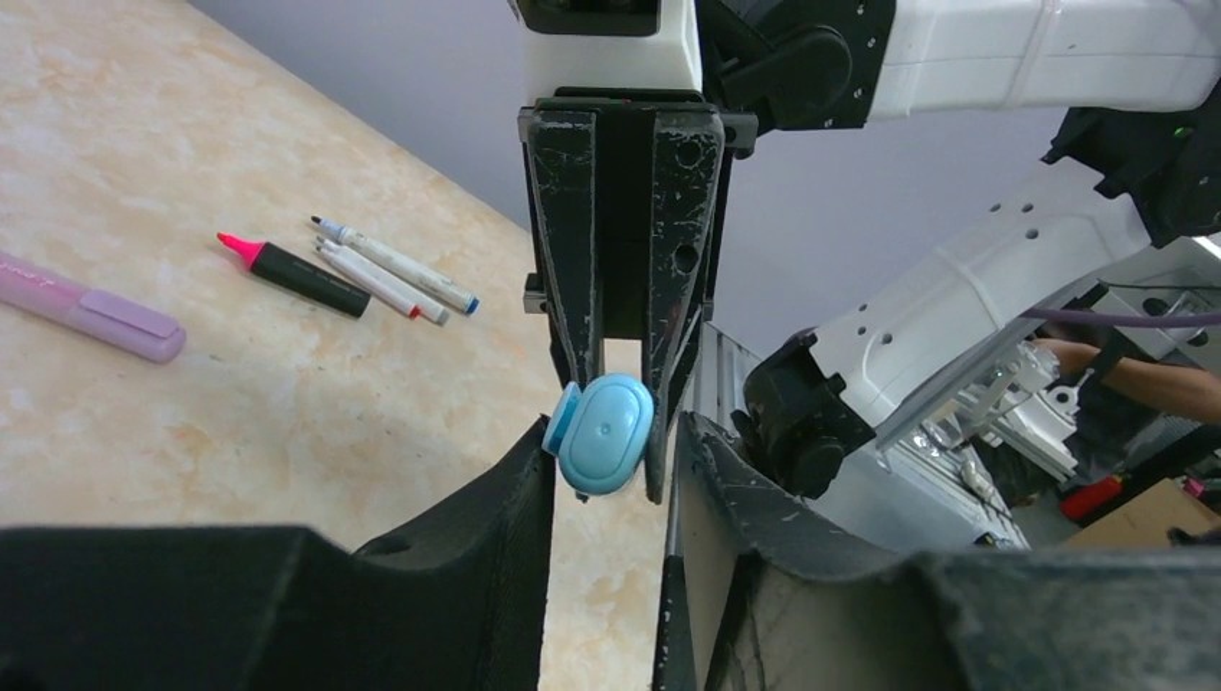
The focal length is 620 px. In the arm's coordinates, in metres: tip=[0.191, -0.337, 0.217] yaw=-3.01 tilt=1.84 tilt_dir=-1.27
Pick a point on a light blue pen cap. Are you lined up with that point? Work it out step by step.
Light blue pen cap: at (595, 438)
Spot straight below the gripper: below the image
Gap right in the image ≈ -0.015 m
Gap up in the image ≈ -0.031 m (measured in the arm's xy plane; from this camera angle, the point appears above the landing spot)
Image right, in the arm's axes = (cos(yaw), sin(yaw)) = (cos(-3.01), sin(-3.01)) = (-0.991, -0.131)
Image up, in the arm's axes = (-sin(yaw), cos(yaw)) = (0.131, -0.991)
Move = gap right × image right + gap up × image up = -0.015 × (-0.991, -0.131) + (-0.031) × (0.131, -0.991) = (0.011, 0.033) m
Goal = tip + move = (0.191, -0.337) + (0.011, 0.033) = (0.202, -0.304) m
Length of the move = √(0.011² + 0.033²) = 0.035 m
Lined up (within 0.02 m)? 0.035 ≥ 0.02, so no
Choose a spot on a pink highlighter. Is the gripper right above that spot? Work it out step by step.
Pink highlighter: at (95, 313)
Spot straight below the gripper: below the image
Gap right in the image ≈ -0.193 m
Gap up in the image ≈ 0.149 m
Image right, in the arm's axes = (cos(yaw), sin(yaw)) = (cos(-3.01), sin(-3.01)) = (-0.991, -0.131)
Image up, in the arm's axes = (-sin(yaw), cos(yaw)) = (0.131, -0.991)
Move = gap right × image right + gap up × image up = -0.193 × (-0.991, -0.131) + 0.149 × (0.131, -0.991) = (0.211, -0.122) m
Goal = tip + move = (0.191, -0.337) + (0.211, -0.122) = (0.402, -0.459) m
Length of the move = √(0.211² + (-0.122)²) = 0.244 m
Lined up (within 0.02 m)? 0.244 ≥ 0.02, so no
